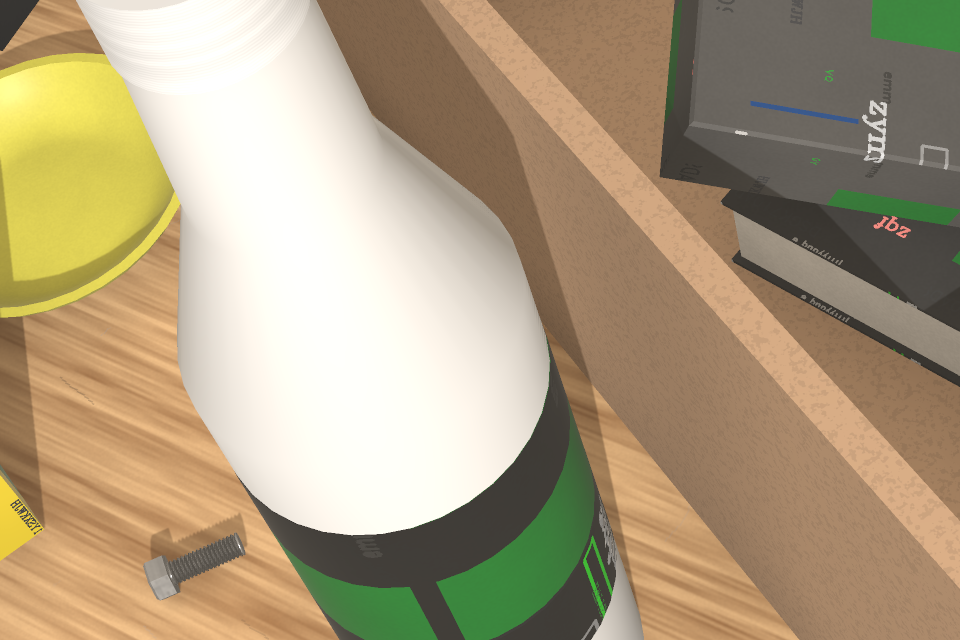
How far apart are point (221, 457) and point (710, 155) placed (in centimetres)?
14.6

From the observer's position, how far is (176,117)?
283 millimetres

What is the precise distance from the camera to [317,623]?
47.4 centimetres

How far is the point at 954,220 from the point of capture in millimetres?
454

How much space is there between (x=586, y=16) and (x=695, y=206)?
0.07 meters

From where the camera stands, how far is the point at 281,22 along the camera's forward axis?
0.904 feet

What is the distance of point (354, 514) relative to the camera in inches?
13.54

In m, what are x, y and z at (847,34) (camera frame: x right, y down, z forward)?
(0.077, -0.060, 0.439)

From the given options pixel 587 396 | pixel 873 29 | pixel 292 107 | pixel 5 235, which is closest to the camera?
pixel 292 107

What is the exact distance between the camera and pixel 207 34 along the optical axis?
26.9cm

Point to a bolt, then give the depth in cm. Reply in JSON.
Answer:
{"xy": [190, 565], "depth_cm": 48.2}

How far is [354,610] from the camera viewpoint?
14.98 inches

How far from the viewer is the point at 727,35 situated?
1.424 feet

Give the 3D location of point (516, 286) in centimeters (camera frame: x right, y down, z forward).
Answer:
(0.6, -0.5, 34.0)

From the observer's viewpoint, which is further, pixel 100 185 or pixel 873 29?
pixel 100 185

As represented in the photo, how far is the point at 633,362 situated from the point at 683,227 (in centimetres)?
7.7

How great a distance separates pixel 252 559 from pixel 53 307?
0.282 ft

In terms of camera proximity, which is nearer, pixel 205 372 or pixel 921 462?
pixel 205 372
